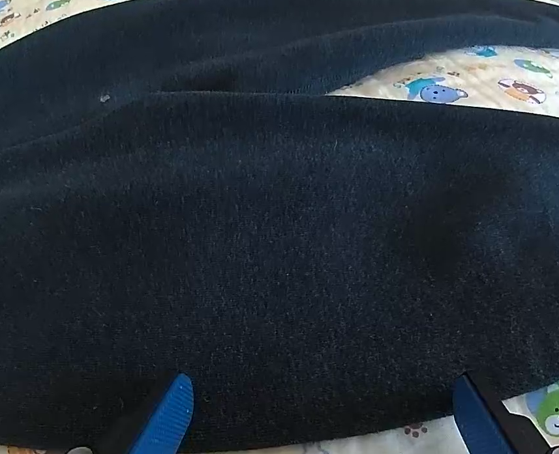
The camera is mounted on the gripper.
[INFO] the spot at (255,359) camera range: 13.0 centimeters
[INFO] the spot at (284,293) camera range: 14.3 centimeters
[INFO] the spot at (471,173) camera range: 16.6 centimeters
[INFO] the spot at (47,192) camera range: 16.7 centimeters
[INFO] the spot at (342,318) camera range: 13.7 centimeters
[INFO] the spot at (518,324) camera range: 13.1 centimeters
